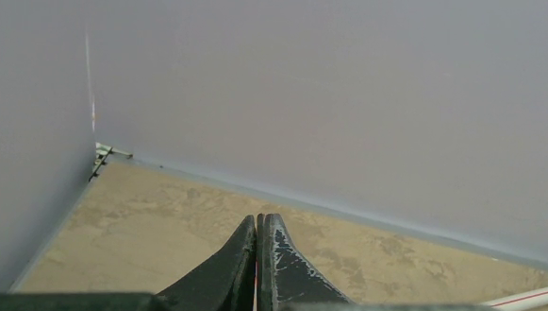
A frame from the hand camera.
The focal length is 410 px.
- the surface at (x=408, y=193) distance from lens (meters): 0.67
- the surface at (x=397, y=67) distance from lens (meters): 0.53
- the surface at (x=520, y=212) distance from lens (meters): 0.66
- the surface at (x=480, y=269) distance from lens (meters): 0.67
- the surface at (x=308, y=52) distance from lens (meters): 0.53
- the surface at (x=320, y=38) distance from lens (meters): 0.52
